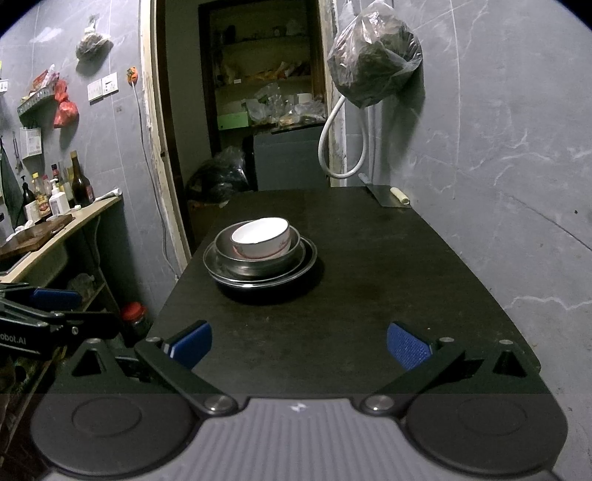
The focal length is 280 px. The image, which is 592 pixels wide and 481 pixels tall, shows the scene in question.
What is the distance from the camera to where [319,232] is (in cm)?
54.5

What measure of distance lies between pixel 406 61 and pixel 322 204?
1.360ft

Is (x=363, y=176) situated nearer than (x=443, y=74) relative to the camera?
No

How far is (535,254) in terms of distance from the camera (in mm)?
234

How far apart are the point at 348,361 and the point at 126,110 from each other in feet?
4.245

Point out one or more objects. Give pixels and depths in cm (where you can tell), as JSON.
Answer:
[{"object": "grey marbled wall", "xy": [500, 130], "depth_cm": 26.8}, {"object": "wooden counter", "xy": [56, 237]}, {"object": "looped white hose", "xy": [335, 148], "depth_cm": 102.9}, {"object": "dark matte table", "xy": [370, 281], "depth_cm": 38.9}]

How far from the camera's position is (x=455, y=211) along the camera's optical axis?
43.9cm

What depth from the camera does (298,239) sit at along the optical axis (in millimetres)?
397

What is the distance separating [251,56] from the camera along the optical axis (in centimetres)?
207.6

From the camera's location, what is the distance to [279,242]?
0.368m

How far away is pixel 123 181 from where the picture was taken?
1.082 m

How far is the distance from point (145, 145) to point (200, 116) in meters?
1.235

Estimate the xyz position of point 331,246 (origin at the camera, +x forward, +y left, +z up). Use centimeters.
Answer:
(49.2, -5.9, 1.2)

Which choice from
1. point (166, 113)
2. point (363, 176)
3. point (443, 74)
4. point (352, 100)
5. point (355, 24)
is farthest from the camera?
point (166, 113)

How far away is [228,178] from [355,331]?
1.968 metres

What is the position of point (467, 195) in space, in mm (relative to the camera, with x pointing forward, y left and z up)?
(389, -281, 96)

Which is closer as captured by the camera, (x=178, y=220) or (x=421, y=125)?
(x=421, y=125)

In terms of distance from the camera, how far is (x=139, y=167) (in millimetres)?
1058
